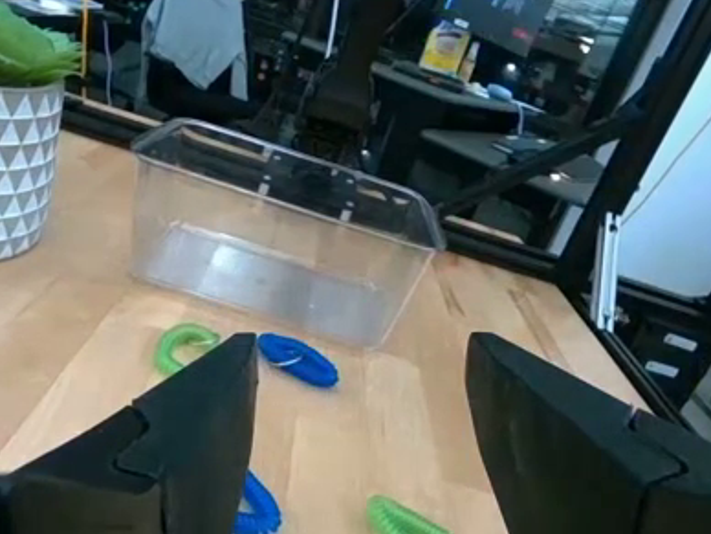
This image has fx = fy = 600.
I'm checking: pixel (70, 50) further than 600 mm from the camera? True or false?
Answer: False.
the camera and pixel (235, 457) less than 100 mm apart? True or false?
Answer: True.
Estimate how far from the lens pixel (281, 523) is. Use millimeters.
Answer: The camera is 293 mm from pixel (281, 523).
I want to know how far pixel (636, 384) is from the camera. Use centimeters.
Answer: 60.6 cm from the camera.
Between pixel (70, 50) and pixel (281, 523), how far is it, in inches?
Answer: 13.6 in
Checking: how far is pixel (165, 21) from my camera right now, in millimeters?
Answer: Maybe 2724 mm.
